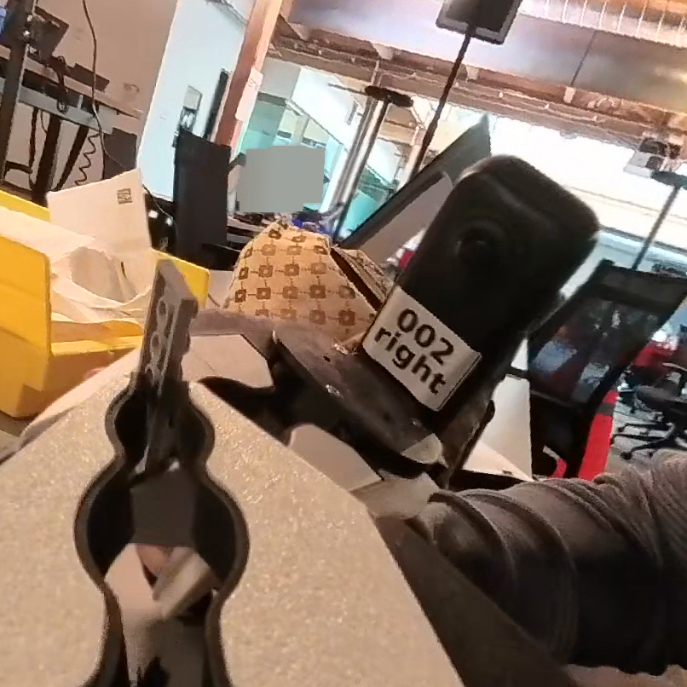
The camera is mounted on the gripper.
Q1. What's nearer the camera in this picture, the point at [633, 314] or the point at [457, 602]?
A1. the point at [457, 602]

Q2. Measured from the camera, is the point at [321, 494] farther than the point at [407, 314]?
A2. no

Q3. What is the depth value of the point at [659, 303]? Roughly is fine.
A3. 217 cm

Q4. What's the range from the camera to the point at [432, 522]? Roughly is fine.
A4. 33 cm

